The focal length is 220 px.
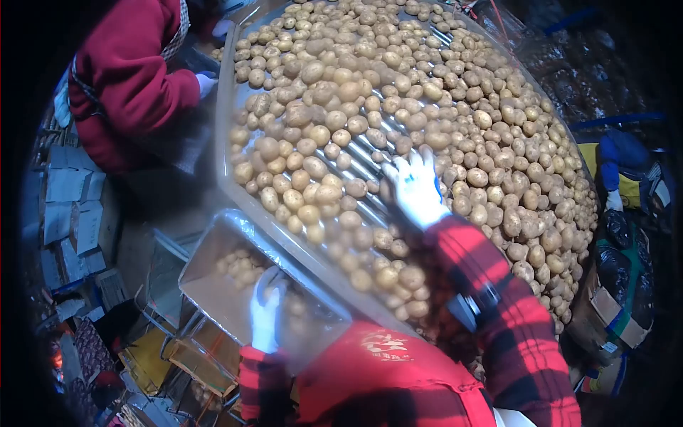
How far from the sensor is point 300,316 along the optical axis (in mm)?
669

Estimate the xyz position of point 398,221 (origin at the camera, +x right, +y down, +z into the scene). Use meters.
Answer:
(0.092, -0.034, 0.463)

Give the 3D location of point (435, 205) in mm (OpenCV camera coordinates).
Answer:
(139, -56, 364)

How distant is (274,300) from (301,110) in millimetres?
372

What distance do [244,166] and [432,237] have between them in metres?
0.401

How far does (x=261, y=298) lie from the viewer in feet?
1.228

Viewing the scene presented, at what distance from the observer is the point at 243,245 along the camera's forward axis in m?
0.657

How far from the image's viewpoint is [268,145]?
0.388 meters

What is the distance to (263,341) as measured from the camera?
0.336 meters

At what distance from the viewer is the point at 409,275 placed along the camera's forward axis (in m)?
0.435

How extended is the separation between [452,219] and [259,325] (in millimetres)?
376

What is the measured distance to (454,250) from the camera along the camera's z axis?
30.5 cm

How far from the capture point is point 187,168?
0.578 meters

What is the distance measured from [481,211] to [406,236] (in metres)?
0.172

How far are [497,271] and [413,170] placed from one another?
23.2 cm

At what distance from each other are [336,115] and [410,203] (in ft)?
0.805

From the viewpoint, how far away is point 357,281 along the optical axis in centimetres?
45.1

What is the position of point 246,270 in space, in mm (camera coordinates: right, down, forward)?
(-365, 111, 665)
